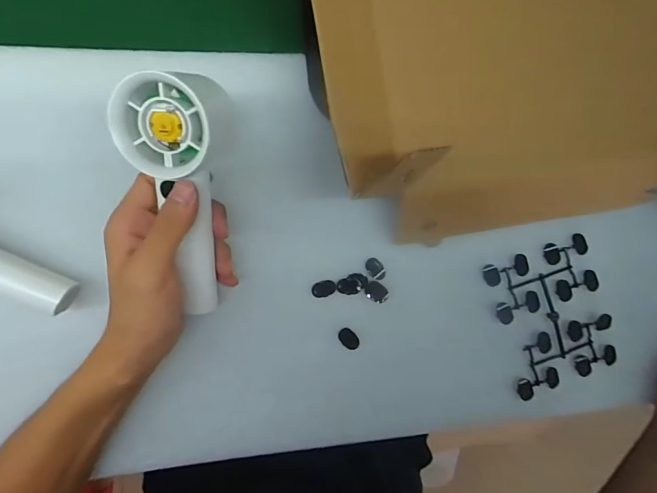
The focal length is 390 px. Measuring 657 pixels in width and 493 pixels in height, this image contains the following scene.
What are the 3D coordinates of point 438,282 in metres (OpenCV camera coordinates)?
(0.094, 0.031, 0.338)

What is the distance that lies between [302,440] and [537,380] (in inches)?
8.23

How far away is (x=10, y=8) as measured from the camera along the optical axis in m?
0.36

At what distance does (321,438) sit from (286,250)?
15.9 centimetres

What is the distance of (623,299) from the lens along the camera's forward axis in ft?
1.32

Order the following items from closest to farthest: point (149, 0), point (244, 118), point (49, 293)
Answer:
point (49, 293) < point (244, 118) < point (149, 0)

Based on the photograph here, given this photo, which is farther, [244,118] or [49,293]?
[244,118]

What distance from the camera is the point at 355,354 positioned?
1.061 feet

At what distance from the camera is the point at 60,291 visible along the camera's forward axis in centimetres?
26.8

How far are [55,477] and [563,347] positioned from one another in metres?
0.39

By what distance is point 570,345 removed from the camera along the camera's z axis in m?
0.35

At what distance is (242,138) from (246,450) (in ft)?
0.82

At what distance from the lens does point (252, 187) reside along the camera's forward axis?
31.6 cm

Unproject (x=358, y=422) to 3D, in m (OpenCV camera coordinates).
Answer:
(0.025, 0.146, 0.326)

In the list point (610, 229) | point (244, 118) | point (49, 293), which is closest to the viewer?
point (49, 293)

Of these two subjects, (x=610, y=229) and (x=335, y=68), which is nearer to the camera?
(x=335, y=68)

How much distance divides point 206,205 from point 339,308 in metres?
0.14

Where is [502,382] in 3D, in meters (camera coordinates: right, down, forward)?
(0.152, 0.119, 0.344)

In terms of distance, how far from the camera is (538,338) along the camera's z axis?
1.123 feet

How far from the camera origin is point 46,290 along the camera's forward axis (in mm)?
263

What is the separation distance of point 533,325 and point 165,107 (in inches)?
13.01

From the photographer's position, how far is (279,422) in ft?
1.06

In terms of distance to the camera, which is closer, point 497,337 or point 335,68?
point 335,68
